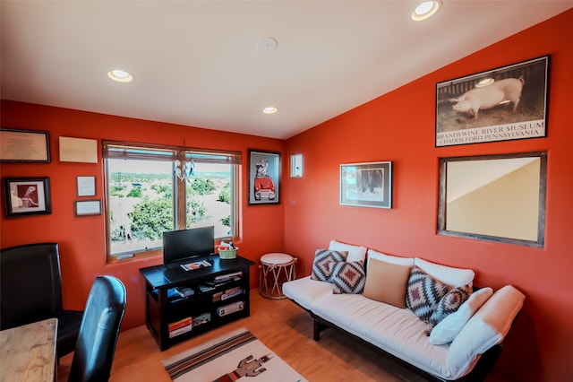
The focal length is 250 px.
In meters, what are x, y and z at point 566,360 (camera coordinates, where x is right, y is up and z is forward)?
(1.97, -1.20, 1.77)

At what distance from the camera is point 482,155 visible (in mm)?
2121

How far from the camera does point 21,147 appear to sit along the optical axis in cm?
211

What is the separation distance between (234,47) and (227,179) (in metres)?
2.06

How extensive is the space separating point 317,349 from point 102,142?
2.94 metres

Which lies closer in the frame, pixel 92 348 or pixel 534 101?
pixel 92 348

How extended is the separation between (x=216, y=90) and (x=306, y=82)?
2.76ft

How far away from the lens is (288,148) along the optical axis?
399cm

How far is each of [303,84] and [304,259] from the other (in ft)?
8.05

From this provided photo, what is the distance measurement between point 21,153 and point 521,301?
13.4 ft

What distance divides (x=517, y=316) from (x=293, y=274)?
2.59m

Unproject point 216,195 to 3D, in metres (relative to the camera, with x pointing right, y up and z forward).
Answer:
(-0.97, -0.06, 3.46)

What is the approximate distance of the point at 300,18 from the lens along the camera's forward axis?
1.54 metres

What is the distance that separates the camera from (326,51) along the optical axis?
1.89m

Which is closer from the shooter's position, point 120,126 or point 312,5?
point 312,5

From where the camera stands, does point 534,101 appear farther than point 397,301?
No

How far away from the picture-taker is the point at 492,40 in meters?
1.99

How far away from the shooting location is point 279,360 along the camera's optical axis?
227cm

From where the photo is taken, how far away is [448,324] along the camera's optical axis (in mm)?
1767

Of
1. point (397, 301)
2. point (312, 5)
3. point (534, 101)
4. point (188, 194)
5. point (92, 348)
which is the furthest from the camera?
point (188, 194)

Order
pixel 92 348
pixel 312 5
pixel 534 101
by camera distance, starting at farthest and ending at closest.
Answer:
1. pixel 534 101
2. pixel 312 5
3. pixel 92 348

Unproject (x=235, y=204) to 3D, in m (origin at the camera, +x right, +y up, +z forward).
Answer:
(-0.75, -0.19, 3.64)

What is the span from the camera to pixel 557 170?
1792mm
